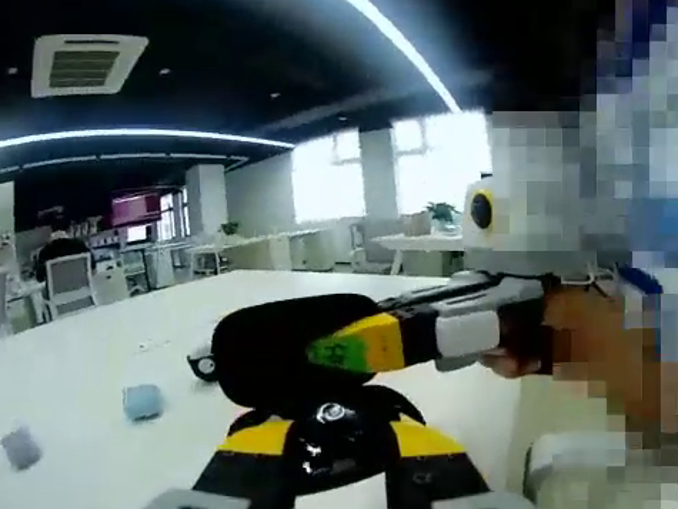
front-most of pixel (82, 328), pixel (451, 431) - Pixel (451, 431).
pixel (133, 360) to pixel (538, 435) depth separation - 9.3 inches.
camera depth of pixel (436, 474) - 2.6 inches.
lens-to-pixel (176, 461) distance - 8.2 inches.
